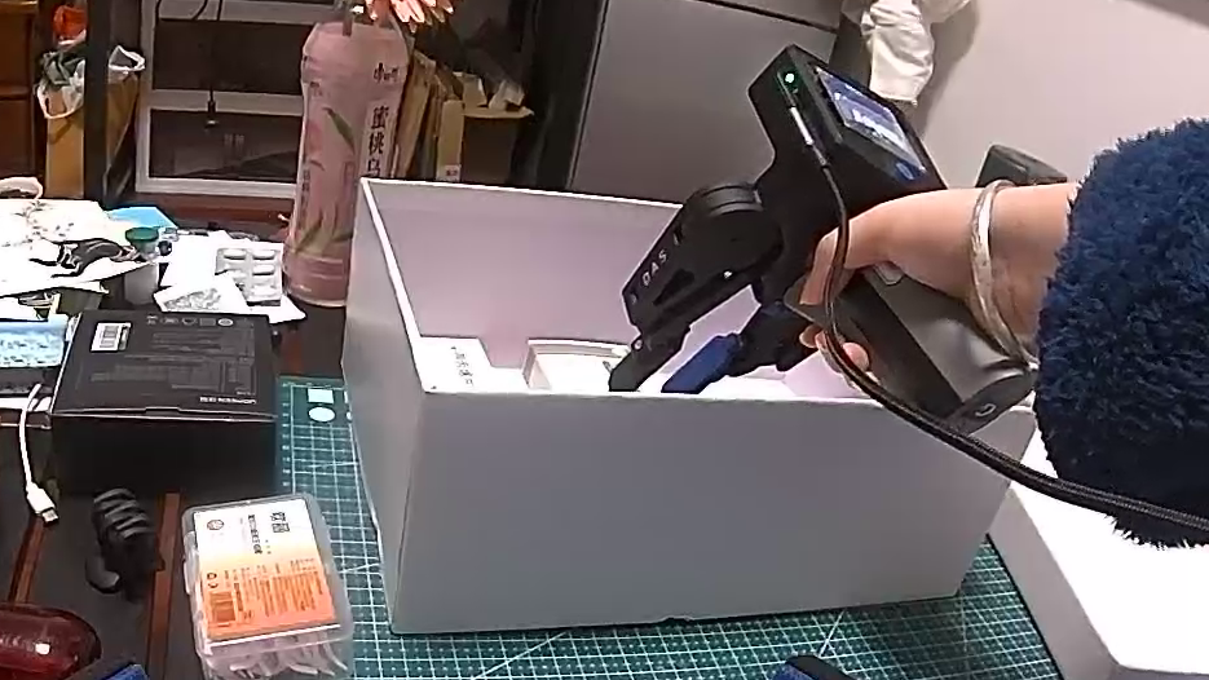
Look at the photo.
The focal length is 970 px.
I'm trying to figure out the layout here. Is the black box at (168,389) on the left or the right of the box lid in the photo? left
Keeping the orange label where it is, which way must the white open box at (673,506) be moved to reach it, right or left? left
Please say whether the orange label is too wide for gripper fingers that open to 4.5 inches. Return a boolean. false
